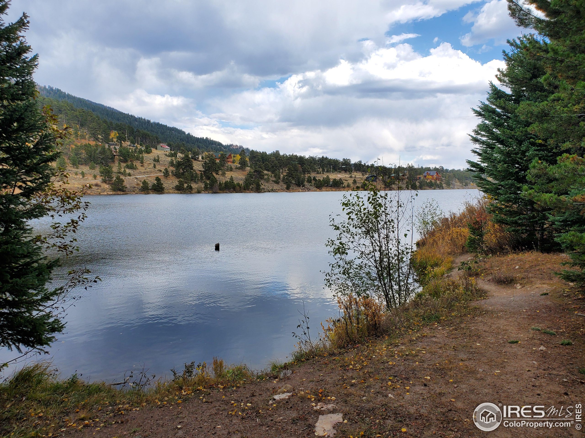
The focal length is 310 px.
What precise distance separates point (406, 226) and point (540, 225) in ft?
49.7

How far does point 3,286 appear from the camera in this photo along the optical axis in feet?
17.6

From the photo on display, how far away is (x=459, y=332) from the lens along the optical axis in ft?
23.3

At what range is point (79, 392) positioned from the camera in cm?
637

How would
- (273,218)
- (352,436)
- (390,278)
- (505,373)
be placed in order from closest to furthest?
(352,436), (505,373), (390,278), (273,218)

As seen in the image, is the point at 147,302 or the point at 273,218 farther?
the point at 273,218

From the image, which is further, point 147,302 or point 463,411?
point 147,302

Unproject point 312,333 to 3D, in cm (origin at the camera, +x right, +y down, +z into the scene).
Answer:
(65, 372, 1018)

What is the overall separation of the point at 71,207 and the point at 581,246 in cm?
1236

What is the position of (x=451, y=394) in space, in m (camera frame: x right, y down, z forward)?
(2.39, 2.63, 4.71)

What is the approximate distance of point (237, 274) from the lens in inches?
662

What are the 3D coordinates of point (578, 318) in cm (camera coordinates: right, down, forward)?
(607, 212, 666)

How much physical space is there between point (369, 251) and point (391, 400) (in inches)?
227

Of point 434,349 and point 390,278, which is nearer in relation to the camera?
point 434,349

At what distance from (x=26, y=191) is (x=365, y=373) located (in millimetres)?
7448

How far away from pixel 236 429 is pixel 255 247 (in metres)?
18.8

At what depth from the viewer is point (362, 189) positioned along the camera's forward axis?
9523 mm

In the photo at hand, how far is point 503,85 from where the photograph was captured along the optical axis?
13516mm

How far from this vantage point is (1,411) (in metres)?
4.91

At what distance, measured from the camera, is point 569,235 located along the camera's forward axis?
517 centimetres

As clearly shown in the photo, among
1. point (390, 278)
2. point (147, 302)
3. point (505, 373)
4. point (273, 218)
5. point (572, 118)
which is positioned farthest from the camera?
point (273, 218)

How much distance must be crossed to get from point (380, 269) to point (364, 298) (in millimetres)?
1988

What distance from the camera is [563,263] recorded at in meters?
6.91
